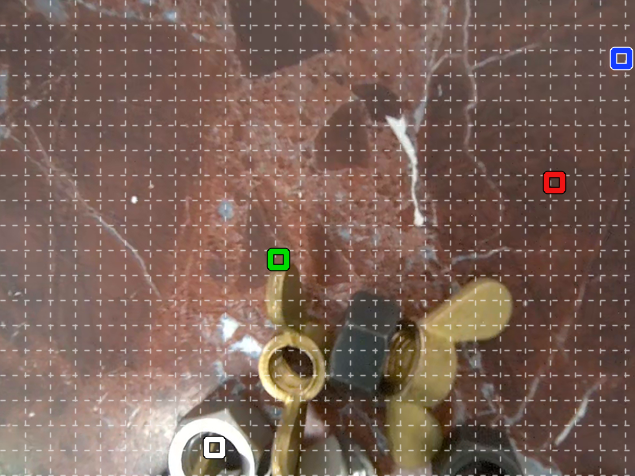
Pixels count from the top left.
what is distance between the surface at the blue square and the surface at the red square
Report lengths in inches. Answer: 1.2 inches
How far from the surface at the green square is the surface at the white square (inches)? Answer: 1.9 inches
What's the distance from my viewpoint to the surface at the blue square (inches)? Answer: 3.9 inches
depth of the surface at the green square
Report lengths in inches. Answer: 4.7 inches
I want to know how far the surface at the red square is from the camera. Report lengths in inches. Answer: 4.0 inches
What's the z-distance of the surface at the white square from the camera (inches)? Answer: 4.5 inches
